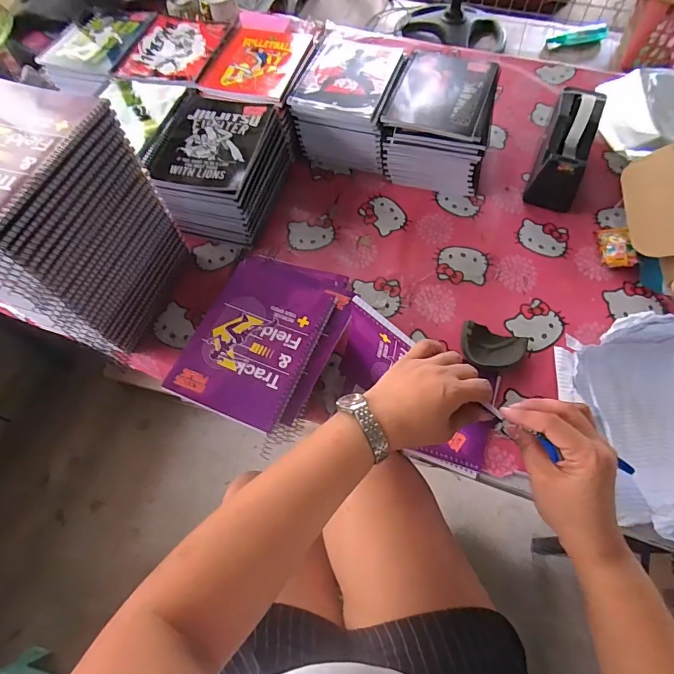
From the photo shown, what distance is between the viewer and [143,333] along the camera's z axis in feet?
1.972

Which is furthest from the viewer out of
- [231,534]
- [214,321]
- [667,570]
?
[667,570]

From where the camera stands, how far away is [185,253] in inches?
25.68

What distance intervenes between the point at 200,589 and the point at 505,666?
336mm

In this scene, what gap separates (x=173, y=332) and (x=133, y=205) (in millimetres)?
187

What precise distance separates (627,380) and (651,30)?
1.401 metres

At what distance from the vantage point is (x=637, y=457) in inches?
20.34

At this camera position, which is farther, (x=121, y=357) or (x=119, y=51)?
(x=119, y=51)

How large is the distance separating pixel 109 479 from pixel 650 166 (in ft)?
4.925

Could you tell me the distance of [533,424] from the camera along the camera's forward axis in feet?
1.192

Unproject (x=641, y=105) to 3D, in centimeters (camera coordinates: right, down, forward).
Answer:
(55.0, -42.0, 73.9)

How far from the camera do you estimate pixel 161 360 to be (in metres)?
0.602

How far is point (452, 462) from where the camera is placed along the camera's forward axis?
51.5 centimetres

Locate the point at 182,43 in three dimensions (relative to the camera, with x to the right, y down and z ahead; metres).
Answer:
(-0.289, -0.552, 0.766)

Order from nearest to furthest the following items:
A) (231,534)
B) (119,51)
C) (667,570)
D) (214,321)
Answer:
1. (231,534)
2. (214,321)
3. (119,51)
4. (667,570)

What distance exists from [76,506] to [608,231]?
4.904 feet

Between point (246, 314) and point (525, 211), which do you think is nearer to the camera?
point (246, 314)

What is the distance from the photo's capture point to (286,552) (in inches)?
12.44

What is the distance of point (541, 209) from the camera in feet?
2.327

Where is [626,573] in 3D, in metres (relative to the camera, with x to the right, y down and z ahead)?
(0.229, 0.187, 0.323)

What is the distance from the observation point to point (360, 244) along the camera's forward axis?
0.686 meters

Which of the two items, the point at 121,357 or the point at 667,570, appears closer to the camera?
the point at 121,357

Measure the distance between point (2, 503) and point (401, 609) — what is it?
1228 millimetres
